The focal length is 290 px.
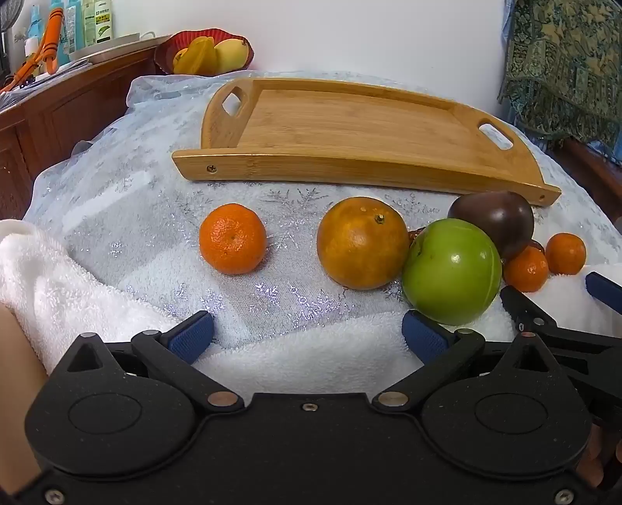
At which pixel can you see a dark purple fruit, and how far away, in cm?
(494, 221), 15.2 cm

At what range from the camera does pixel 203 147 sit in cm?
21.9

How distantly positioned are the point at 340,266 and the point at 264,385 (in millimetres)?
73

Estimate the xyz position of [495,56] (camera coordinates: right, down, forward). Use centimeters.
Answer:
(54.7, -55.5, 58.5)

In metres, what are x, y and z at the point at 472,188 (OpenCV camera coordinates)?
(0.147, -0.050, 0.229)

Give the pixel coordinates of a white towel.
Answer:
[58,280]

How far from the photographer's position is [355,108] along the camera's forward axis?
35.0 centimetres

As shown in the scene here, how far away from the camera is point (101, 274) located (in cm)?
16.1

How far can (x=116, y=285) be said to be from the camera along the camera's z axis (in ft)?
0.516

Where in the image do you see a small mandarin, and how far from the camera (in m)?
(233, 238), 0.157 m

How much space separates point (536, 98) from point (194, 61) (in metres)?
0.818

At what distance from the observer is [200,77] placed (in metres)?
0.427

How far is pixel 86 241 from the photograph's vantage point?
0.588 feet

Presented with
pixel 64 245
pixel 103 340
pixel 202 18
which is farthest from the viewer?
pixel 202 18

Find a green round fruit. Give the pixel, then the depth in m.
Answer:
[451,270], 0.130 m

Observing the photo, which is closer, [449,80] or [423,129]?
[423,129]

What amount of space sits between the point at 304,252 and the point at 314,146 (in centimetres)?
12.1

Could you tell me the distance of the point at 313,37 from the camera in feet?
1.979

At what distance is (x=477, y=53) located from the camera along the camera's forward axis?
58.9 centimetres

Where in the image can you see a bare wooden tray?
(350, 128)

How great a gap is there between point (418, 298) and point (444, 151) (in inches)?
8.35

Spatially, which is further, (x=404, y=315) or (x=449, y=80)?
(x=449, y=80)
